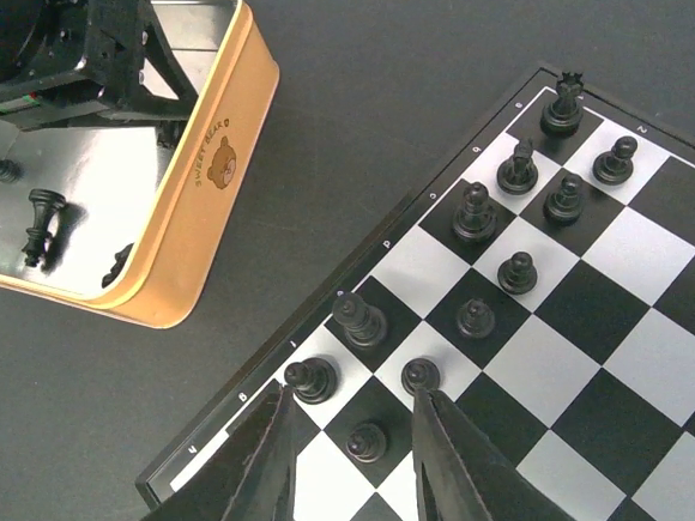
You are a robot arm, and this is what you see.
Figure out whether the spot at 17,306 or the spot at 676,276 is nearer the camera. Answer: the spot at 676,276
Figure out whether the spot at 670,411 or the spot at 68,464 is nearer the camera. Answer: the spot at 670,411
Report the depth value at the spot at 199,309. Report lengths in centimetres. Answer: about 24.6 centimetres
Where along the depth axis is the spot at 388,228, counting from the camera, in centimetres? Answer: about 22.1 centimetres
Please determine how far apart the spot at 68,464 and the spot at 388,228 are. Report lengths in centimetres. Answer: about 19.7 centimetres
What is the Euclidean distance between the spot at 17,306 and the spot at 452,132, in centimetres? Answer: about 27.0 centimetres
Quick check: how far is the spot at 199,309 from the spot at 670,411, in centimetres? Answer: about 21.1 centimetres
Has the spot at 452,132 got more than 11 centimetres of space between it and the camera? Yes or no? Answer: yes
